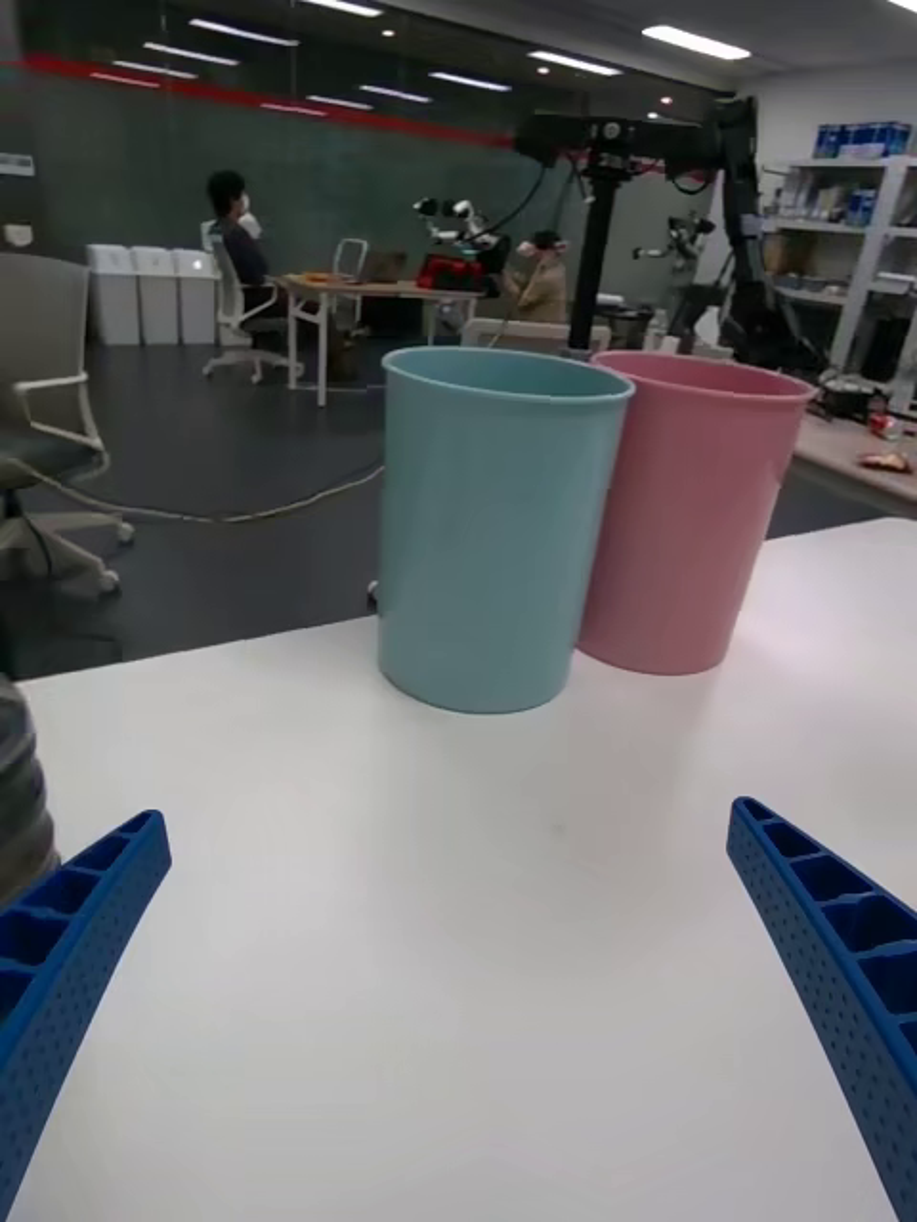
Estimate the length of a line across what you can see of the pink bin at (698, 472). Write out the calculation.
Actual span ≈ 26.5 cm
Edge pixels: (675, 673), (705, 359)
Apparent span = sqrt((705 - 675)^2 + (673 - 359)^2) = 315 px
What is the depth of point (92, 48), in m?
5.474
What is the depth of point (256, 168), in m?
6.245
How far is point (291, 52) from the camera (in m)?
6.047
